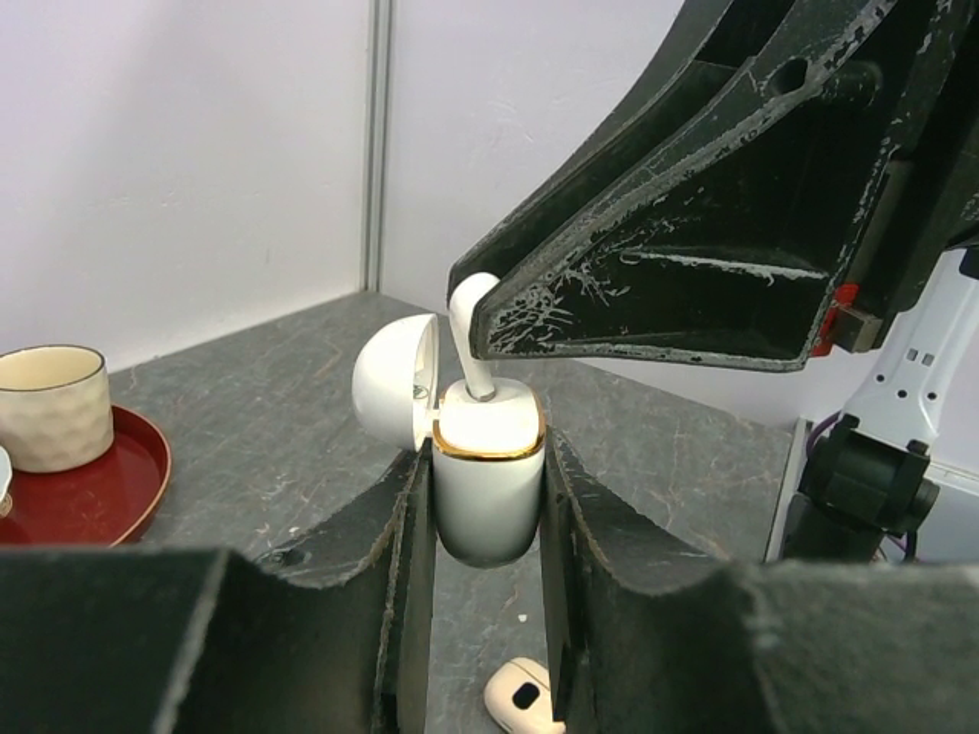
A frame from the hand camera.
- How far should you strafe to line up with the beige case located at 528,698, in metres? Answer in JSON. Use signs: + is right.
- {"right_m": 0.020}
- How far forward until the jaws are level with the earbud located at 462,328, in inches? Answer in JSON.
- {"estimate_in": 0.4}
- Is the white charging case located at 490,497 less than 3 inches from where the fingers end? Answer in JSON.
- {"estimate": true}
